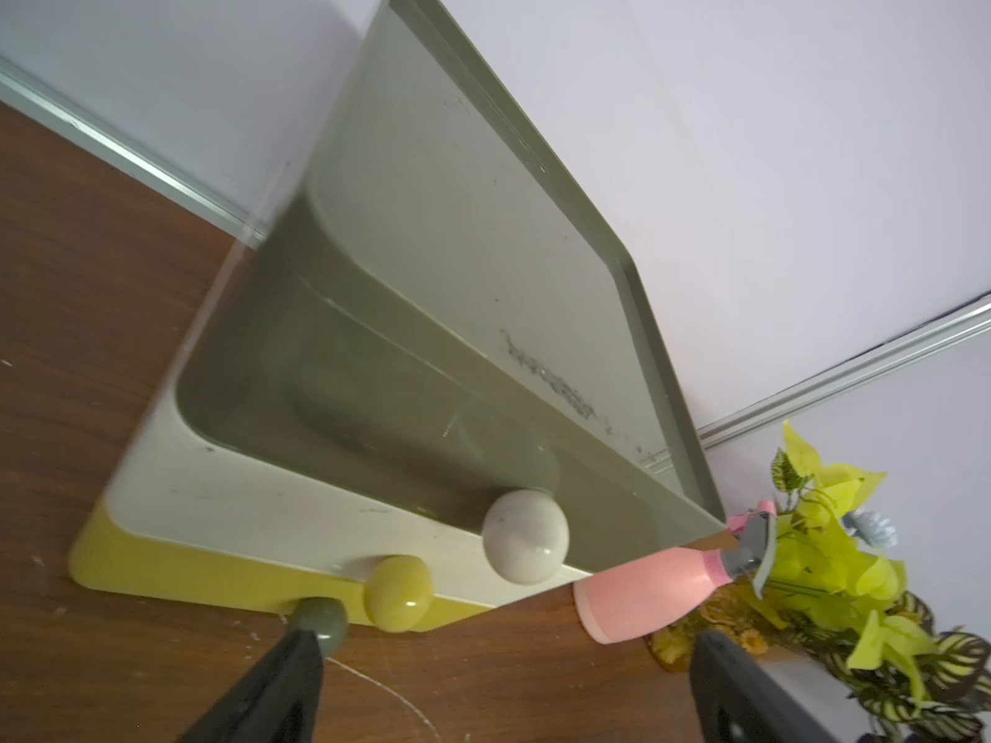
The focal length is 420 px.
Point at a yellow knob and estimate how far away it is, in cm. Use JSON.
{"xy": [398, 592], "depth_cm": 16.5}
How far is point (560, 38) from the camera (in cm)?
26.8
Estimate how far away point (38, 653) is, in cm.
16.5
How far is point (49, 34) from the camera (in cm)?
24.0
